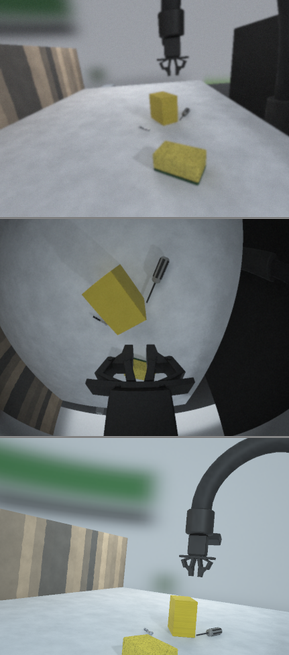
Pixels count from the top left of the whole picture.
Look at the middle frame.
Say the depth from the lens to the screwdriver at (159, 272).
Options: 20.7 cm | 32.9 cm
20.7 cm
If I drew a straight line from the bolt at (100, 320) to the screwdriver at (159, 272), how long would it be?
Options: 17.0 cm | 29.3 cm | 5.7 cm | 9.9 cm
17.0 cm
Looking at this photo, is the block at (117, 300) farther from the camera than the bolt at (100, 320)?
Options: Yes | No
No
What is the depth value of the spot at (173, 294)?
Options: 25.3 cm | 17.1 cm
25.3 cm
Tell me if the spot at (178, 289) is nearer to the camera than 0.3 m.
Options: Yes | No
Yes
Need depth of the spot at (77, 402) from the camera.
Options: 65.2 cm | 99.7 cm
65.2 cm
